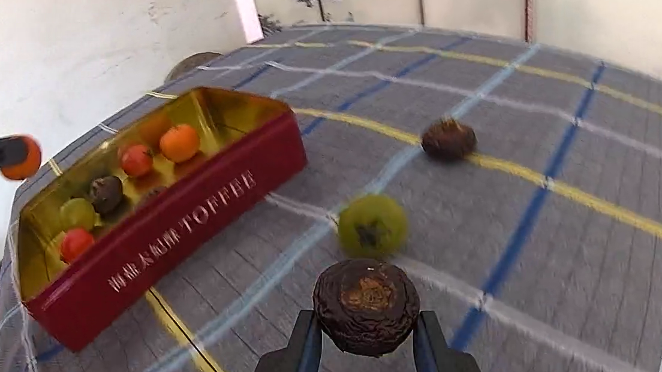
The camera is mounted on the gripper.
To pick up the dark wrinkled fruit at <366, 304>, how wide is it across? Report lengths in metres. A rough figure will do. 0.03m
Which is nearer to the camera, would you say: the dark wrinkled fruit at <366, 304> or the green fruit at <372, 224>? The dark wrinkled fruit
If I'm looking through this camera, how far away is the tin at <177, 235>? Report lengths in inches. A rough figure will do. 8in
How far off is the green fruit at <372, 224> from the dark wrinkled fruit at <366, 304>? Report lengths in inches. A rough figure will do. 3in
